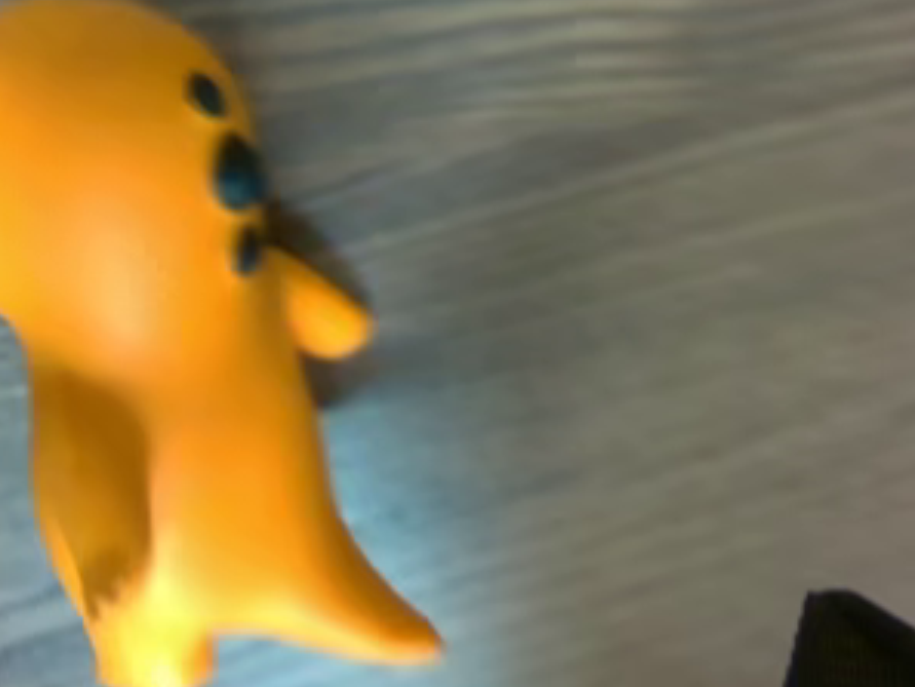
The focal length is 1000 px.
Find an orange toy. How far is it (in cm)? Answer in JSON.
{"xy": [81, 189], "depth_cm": 16.3}
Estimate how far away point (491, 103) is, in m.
0.23
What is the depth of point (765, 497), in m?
0.28
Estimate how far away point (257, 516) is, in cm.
18.3
